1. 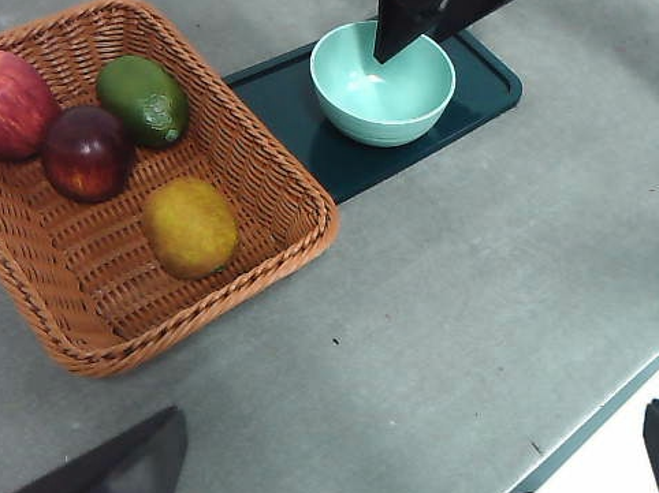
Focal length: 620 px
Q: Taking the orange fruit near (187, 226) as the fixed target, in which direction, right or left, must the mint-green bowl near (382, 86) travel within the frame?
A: left
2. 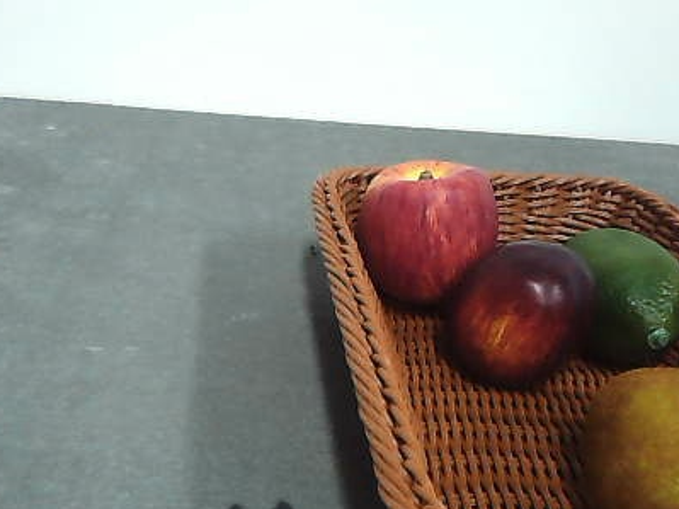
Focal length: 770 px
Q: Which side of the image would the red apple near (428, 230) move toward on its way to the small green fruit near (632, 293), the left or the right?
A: right
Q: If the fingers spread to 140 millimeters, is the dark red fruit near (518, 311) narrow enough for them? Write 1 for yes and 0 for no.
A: 1
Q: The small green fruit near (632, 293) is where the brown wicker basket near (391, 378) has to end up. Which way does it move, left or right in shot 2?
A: right
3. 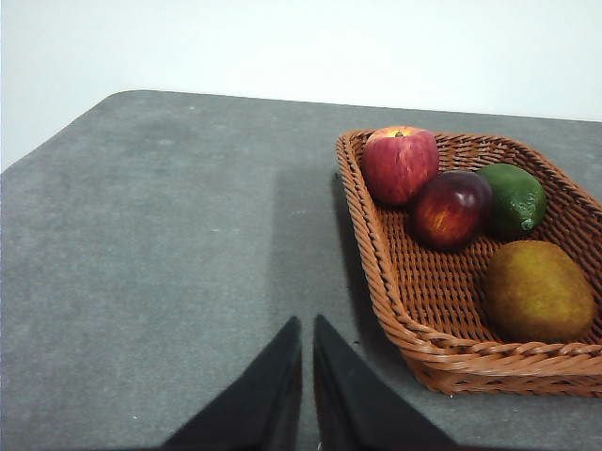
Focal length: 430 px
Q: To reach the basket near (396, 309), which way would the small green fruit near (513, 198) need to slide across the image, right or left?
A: left
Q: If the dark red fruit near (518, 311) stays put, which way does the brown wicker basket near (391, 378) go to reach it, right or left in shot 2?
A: right
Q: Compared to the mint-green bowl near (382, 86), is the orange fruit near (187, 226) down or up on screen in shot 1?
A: down
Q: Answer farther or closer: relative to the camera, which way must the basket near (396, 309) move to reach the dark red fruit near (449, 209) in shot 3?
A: farther
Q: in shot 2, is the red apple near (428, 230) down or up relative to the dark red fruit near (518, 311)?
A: up
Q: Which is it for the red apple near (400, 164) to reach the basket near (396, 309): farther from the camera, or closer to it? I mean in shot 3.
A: closer
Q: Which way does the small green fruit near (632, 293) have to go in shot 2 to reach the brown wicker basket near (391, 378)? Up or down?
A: down
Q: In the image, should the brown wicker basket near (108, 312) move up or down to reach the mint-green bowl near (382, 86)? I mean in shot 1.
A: up
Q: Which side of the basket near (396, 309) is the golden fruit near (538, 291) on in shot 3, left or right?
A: right
